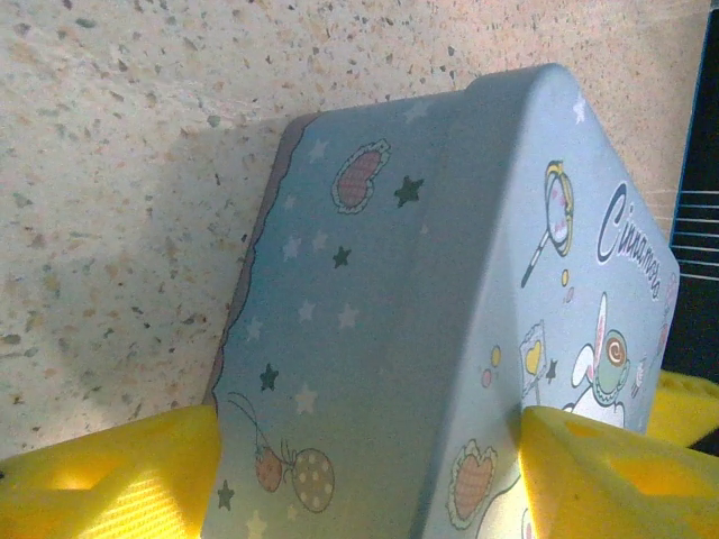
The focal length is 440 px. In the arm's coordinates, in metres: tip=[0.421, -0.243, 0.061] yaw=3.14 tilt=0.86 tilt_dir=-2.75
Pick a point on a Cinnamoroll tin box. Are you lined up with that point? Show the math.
Cinnamoroll tin box: pixel (427, 314)
Spot straight below the gripper: (365, 429)
Gap right in the picture ≈ -0.002 m
Gap up in the picture ≈ 0.029 m
Picture right, in the arm's axes = (cos(yaw), sin(yaw)) = (cos(3.14), sin(3.14)) = (-1.000, 0.002)
Picture up, in the arm's axes = (-sin(yaw), cos(yaw)) = (-0.002, -1.000)
Move = gap right × picture right + gap up × picture up = -0.002 × (-1.000, 0.002) + 0.029 × (-0.002, -1.000) = (0.002, -0.029) m
Goal = tip + move = (0.421, -0.243) + (0.002, -0.029) = (0.423, -0.272) m
Length of the move = √(0.002² + (-0.029)²) = 0.029 m
Lined up (within 0.02 m)? 0.029 ≥ 0.02, so no
